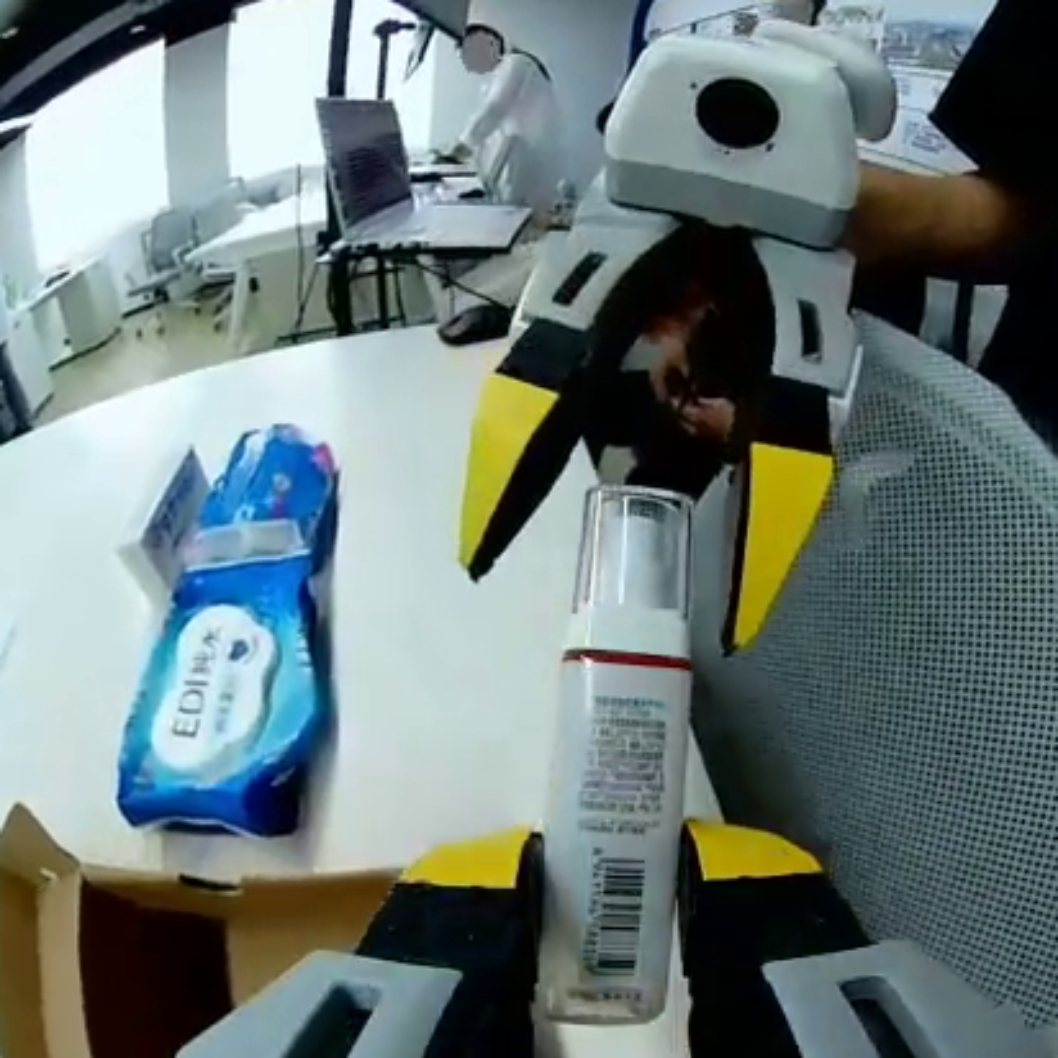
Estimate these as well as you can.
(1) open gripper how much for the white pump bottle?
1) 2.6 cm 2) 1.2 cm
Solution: 1
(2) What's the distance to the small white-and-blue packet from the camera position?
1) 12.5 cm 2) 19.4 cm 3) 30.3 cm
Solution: 3
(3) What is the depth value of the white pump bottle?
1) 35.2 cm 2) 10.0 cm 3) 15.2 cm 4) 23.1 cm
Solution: 2
